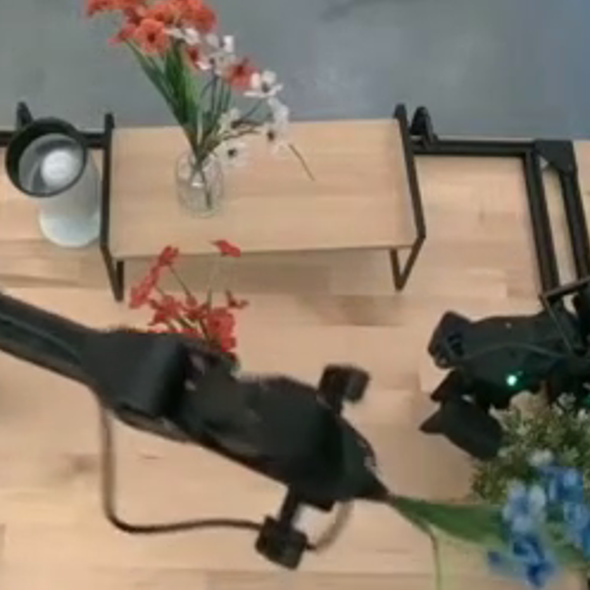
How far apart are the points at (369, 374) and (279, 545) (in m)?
0.166
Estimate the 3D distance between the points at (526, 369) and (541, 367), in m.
0.023
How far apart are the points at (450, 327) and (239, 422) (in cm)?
34.4
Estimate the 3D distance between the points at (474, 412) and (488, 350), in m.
0.094
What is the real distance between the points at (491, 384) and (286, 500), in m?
0.272
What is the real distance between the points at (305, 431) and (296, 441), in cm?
1.1
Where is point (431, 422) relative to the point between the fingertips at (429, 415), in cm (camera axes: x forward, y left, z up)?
-4.6, 0.9, 0.1
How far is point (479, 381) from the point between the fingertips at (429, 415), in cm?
10.6
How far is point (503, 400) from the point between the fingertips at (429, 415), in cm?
10.8
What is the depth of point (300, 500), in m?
0.670
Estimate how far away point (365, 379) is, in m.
0.673
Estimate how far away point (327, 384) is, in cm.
69.3
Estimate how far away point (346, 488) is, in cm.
60.4
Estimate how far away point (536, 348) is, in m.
0.700
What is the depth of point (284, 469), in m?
0.629
